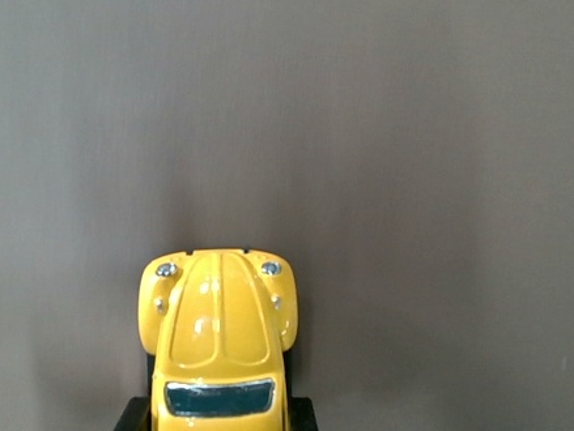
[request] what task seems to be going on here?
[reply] maybe handling a toy car, not certain
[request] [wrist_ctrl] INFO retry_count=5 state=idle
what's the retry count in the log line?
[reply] 5
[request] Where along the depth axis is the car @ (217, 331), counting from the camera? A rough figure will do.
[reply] 14cm
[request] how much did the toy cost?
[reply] can't tell price from a photo
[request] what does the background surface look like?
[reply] plain, smooth grey surface
